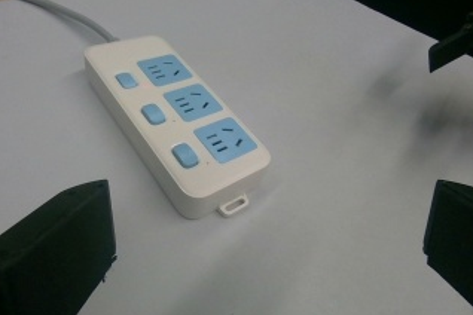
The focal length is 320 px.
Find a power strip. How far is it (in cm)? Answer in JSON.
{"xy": [206, 158], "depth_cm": 21.3}
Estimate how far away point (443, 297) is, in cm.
22.1
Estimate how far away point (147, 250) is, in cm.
19.7
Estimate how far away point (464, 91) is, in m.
0.408
